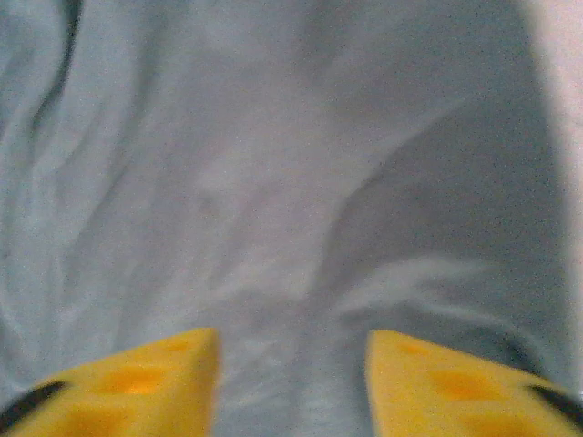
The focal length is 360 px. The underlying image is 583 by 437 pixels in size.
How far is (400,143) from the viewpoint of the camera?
0.15m

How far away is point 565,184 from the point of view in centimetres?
13.3

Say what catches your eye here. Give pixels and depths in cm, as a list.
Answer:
- grey cloth (273, 182): 18.4 cm

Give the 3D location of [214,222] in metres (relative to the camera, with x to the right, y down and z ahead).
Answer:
(-0.043, 0.002, 0.204)

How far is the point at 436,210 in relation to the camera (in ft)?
0.50

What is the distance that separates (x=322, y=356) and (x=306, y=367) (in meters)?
0.01

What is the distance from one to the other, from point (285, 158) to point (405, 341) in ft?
0.38

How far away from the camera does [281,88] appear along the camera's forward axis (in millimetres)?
174

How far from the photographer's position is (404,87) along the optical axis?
0.494ft

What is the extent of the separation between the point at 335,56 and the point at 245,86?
0.160 feet

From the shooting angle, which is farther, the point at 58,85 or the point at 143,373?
the point at 58,85

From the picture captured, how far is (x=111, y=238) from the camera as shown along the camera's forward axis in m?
0.24

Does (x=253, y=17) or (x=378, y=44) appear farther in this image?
(x=253, y=17)

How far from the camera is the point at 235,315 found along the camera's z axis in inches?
8.20

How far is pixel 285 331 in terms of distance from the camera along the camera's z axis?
0.20m

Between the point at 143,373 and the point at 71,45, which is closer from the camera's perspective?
the point at 143,373

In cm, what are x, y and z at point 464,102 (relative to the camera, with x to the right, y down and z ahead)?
(7.0, -4.7, 14.2)

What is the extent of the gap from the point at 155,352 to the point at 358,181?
0.12m
